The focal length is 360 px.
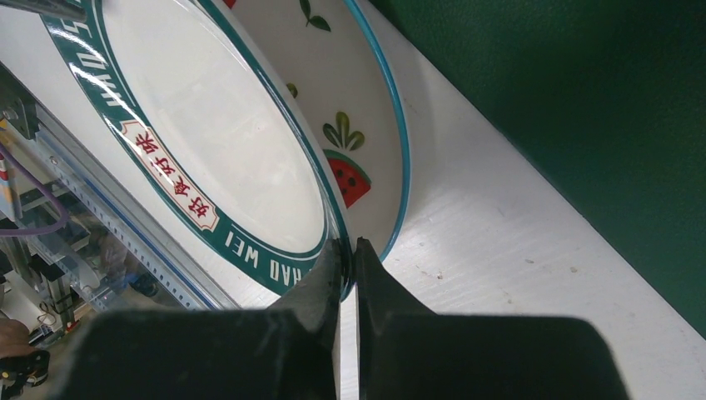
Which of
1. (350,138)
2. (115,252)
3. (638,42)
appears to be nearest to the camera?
(638,42)

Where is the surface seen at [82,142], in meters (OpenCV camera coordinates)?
(-0.251, -0.057, 0.330)

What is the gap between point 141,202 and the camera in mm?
331

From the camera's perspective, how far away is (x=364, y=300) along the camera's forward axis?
0.279 ft

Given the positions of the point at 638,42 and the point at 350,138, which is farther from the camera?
the point at 350,138

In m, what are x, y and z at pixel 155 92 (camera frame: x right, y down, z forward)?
(-0.109, -0.060, 0.195)

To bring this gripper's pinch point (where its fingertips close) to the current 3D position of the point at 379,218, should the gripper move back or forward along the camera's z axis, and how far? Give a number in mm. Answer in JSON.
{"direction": "forward", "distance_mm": 35}

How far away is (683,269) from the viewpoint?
12.7 centimetres

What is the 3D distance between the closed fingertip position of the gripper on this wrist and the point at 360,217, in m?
0.039

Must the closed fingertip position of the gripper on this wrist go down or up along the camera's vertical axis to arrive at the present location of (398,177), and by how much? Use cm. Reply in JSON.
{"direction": "up", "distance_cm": 3.0}

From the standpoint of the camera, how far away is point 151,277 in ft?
1.412

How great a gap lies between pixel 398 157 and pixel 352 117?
27 mm

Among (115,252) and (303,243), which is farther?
(115,252)

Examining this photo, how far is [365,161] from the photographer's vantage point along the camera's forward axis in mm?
169

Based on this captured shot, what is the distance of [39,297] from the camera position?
0.849 meters

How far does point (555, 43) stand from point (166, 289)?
1.498 ft

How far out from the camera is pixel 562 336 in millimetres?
33

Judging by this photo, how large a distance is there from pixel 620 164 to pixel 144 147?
242 mm

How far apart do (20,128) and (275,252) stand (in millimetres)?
351

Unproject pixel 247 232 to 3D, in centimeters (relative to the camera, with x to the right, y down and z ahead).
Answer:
(-6.7, 1.8, 22.8)

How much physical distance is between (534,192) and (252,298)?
257 mm

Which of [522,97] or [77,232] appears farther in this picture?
[77,232]

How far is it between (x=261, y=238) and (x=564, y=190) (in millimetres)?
165

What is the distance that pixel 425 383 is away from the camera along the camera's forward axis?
1.20 inches

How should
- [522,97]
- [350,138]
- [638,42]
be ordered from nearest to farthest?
[638,42], [522,97], [350,138]

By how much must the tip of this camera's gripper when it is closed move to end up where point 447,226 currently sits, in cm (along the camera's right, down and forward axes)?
(4.6, -0.7, 2.1)

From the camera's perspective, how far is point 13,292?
85.9cm
